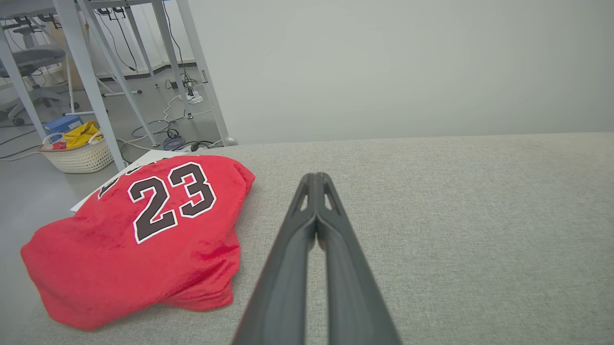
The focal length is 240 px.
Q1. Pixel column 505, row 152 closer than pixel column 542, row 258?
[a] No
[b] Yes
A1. [a] No

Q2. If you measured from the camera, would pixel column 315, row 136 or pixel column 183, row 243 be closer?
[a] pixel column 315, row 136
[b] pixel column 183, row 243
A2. [b] pixel column 183, row 243

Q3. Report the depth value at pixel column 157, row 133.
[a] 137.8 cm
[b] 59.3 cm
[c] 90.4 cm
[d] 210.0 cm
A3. [a] 137.8 cm

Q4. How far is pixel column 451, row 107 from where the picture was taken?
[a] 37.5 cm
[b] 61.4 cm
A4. [b] 61.4 cm

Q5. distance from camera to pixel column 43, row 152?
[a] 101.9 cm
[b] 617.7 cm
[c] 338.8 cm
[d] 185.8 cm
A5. [a] 101.9 cm

